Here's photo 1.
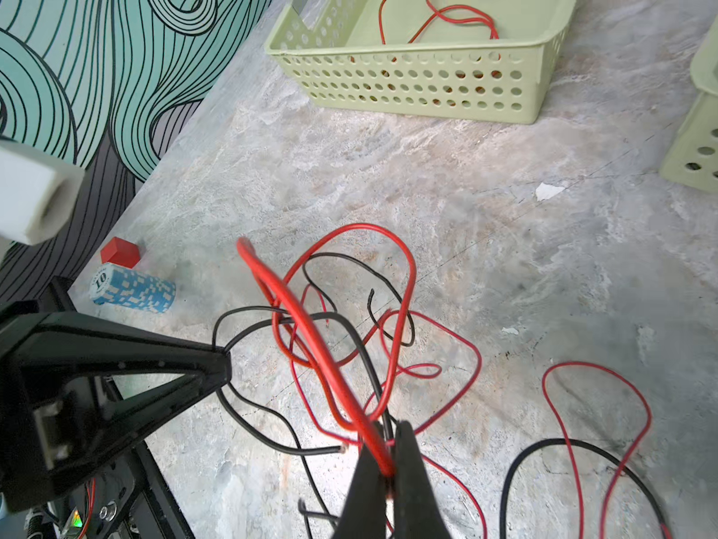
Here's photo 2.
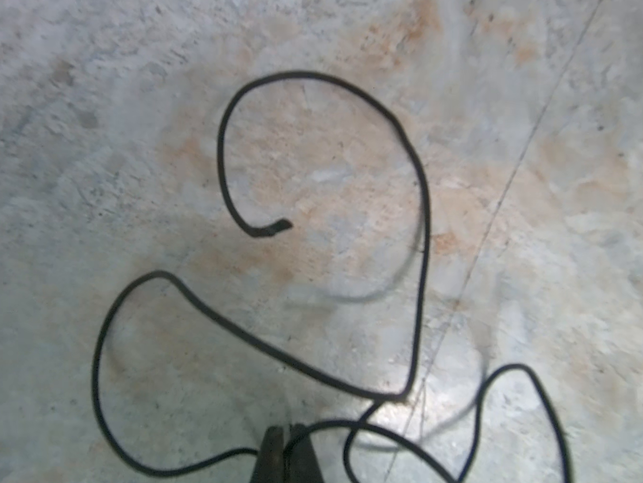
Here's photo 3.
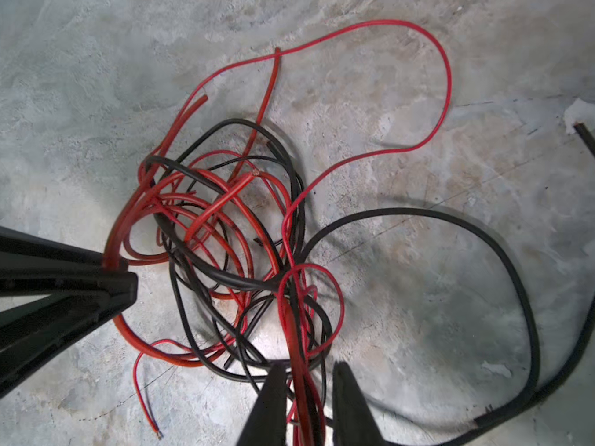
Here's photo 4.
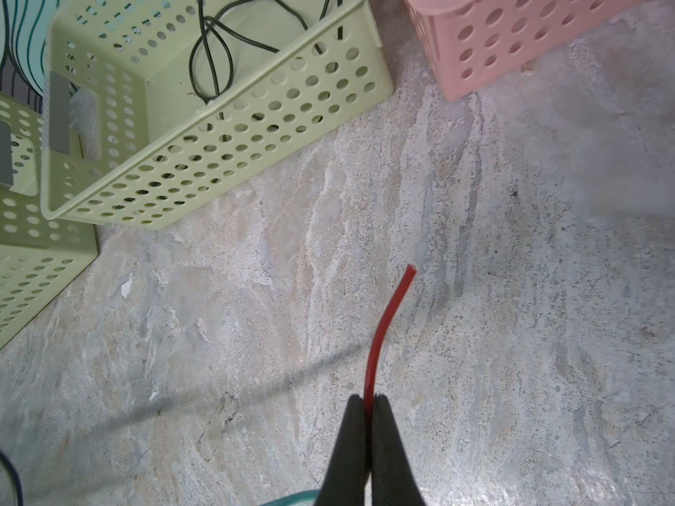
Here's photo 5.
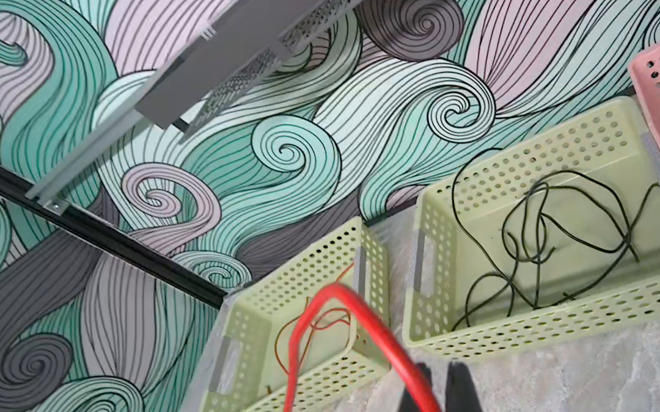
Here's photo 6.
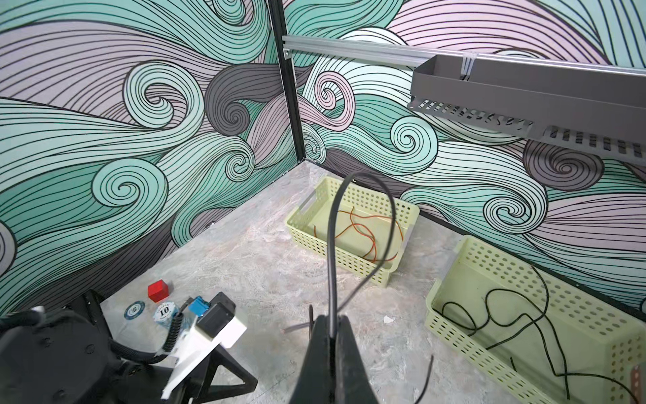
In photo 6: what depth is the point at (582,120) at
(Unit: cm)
Roughly 28.2cm
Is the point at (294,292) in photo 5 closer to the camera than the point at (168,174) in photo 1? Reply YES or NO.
NO
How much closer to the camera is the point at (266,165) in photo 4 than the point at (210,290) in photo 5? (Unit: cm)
82.9cm
